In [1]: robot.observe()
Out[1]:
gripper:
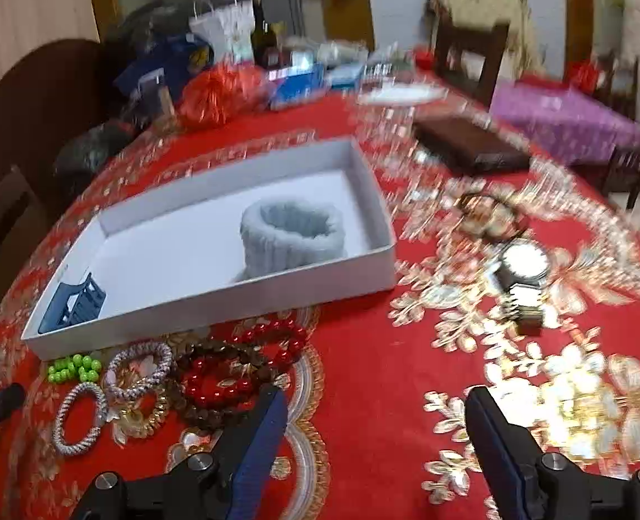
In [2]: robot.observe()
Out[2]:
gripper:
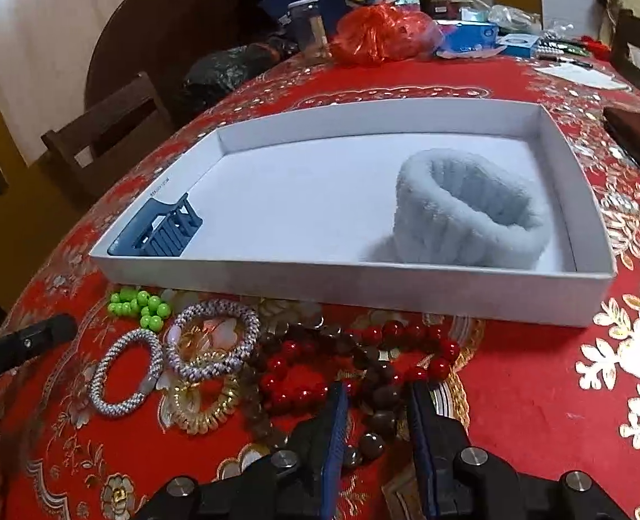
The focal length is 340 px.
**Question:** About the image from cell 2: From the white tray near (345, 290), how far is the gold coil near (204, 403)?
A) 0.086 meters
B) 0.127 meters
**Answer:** A)

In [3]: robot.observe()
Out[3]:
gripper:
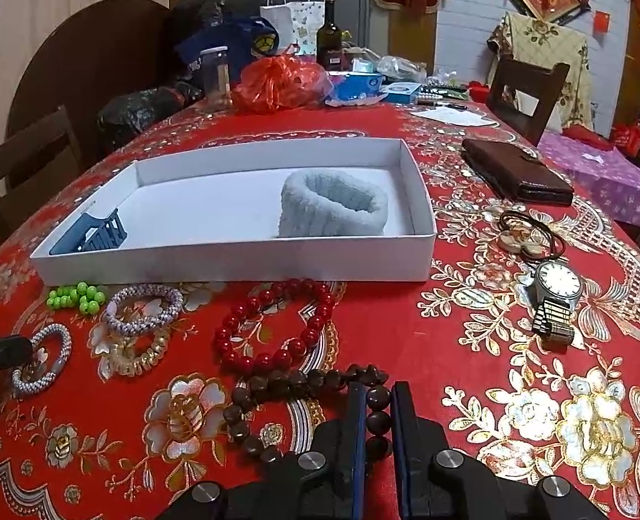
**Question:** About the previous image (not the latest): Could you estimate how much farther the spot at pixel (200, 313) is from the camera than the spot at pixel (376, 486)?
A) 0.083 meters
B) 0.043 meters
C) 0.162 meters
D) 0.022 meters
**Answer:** A)

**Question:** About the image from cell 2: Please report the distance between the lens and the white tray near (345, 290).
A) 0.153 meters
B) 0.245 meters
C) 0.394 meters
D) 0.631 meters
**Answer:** A)

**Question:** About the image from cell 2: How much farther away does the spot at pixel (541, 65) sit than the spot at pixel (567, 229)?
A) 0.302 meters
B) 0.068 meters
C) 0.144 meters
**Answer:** A)

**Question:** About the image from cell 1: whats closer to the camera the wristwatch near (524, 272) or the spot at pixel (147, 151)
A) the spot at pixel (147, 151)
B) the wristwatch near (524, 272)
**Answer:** B)

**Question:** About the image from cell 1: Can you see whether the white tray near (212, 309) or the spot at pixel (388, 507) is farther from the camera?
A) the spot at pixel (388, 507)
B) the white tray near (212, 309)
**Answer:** B)

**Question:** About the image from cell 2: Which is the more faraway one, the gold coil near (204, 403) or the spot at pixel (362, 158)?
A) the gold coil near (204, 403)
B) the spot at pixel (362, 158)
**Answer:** B)

